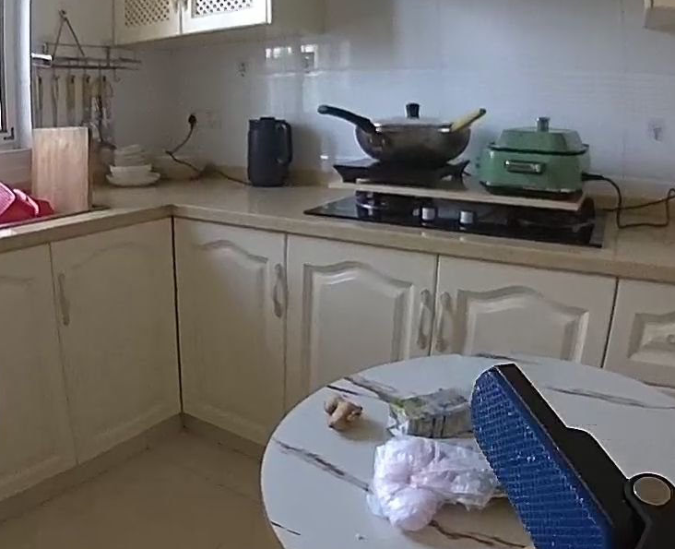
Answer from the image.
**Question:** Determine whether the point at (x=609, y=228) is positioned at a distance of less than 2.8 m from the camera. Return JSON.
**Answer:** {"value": true}

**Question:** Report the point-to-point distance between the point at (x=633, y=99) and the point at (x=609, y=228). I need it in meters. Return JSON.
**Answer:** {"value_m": 0.48}

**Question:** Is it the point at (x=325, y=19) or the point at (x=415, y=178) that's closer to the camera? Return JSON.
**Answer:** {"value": "point at (x=415, y=178)"}

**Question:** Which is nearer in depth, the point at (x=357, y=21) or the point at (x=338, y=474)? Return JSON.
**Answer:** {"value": "point at (x=338, y=474)"}

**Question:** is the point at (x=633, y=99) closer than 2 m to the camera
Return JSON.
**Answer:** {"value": true}

